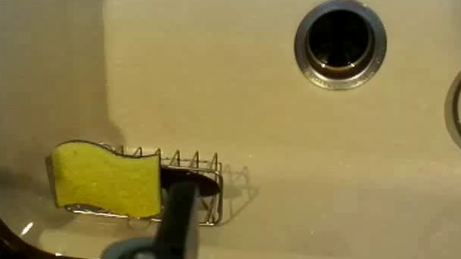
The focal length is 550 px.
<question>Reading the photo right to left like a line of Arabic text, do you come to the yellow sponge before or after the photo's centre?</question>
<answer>After.</answer>
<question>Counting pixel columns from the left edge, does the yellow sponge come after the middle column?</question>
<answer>No.</answer>
